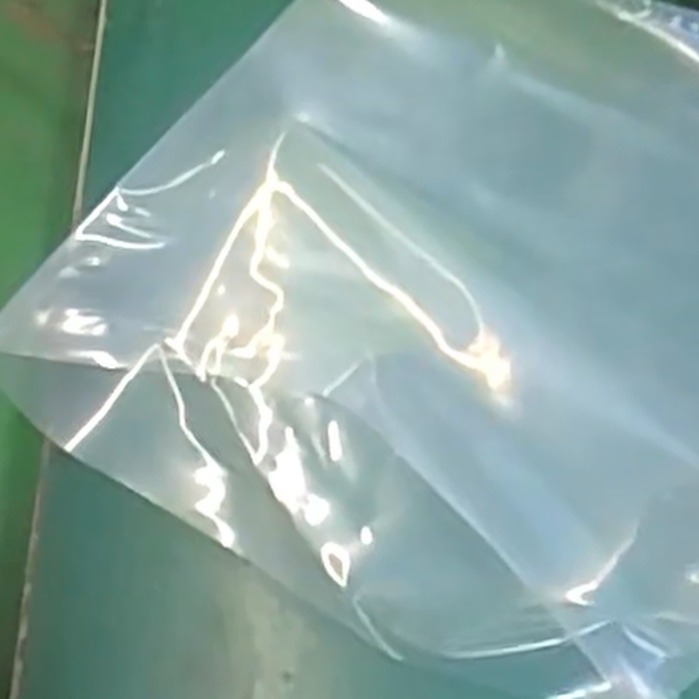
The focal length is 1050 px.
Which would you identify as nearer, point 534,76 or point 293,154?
point 293,154

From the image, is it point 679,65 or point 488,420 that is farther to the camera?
point 679,65

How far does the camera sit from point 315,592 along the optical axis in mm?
300

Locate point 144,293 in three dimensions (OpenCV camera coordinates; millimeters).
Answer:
(-62, -17, 311)

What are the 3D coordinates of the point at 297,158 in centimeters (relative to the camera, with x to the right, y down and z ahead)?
(-1.9, -6.9, 37.5)

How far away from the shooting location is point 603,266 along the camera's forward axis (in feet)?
1.233

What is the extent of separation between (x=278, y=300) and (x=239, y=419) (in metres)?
0.046

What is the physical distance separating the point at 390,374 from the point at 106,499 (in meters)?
0.098

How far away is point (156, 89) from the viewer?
0.390 metres

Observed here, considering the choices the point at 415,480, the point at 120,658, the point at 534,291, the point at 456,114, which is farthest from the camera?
the point at 456,114

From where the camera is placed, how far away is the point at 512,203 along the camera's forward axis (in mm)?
382

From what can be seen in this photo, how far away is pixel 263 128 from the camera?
0.376 metres

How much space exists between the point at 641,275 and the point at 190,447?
17.0cm

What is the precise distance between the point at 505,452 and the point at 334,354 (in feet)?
0.197

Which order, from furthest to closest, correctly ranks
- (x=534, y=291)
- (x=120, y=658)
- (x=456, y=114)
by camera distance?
1. (x=456, y=114)
2. (x=534, y=291)
3. (x=120, y=658)

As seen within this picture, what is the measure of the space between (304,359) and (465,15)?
0.179m

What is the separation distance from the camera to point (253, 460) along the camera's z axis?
31.7 cm

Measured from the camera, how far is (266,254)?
0.355 meters

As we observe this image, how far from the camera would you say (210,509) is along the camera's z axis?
0.303 metres

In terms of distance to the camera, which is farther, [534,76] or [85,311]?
[534,76]

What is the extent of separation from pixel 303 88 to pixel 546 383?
0.143 meters

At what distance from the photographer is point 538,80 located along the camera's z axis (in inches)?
16.38

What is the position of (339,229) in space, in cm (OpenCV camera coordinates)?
(-0.4, -4.2, 36.7)
